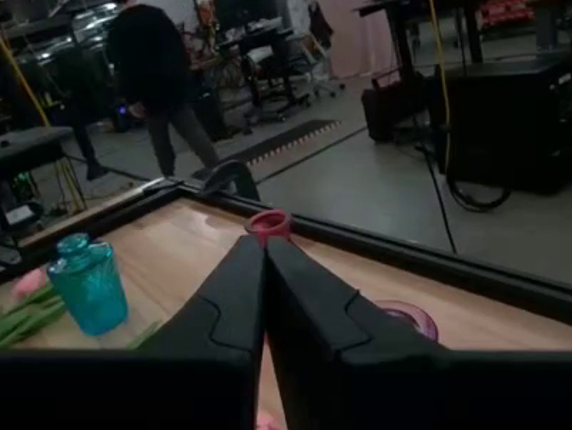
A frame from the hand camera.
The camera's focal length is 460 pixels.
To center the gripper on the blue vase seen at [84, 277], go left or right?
Left
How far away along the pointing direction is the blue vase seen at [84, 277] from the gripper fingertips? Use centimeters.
Approx. 29.5 centimeters
